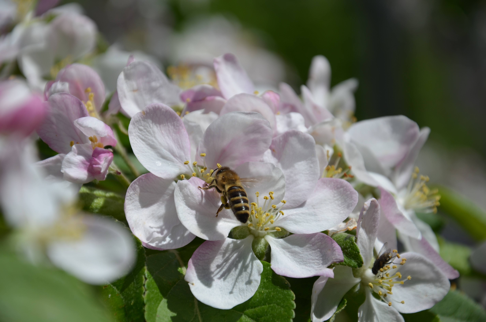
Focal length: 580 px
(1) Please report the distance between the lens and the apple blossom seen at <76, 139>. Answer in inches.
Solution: 5.1 inches.
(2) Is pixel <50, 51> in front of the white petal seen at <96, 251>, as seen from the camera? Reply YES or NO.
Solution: NO.
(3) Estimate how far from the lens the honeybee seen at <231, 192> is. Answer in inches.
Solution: 5.0 inches.
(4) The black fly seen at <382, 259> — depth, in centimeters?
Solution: 13.0 centimeters.
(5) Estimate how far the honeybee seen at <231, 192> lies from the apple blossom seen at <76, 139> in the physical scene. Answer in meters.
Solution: 0.037 meters.
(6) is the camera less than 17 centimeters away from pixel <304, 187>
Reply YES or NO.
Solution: YES.
